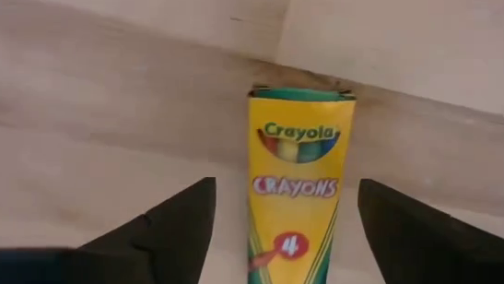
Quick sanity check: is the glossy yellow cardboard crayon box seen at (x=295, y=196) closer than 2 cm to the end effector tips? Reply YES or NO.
YES
